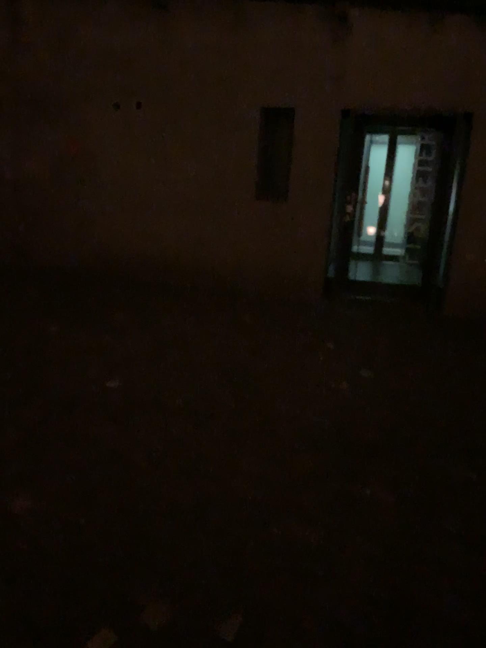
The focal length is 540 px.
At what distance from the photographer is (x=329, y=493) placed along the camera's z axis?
7.93 ft

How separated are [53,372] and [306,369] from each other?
1.70 m

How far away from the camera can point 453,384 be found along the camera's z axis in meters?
3.65

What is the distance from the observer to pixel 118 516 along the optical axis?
2207mm

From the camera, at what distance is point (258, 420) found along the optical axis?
10.0 feet

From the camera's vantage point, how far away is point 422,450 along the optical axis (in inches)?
110

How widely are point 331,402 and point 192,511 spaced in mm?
1331

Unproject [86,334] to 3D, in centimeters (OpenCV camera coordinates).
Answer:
(-121, 13, 423)

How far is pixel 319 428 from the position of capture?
3.00 meters

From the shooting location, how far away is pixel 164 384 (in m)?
3.45

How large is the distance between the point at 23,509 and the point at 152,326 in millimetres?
2359

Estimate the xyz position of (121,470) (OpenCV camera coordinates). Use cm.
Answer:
(-56, 71, 252)

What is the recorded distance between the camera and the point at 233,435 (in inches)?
113

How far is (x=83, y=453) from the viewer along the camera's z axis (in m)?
2.65

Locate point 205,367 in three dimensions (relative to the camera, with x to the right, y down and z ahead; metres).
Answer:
(-0.26, 0.35, 3.76)
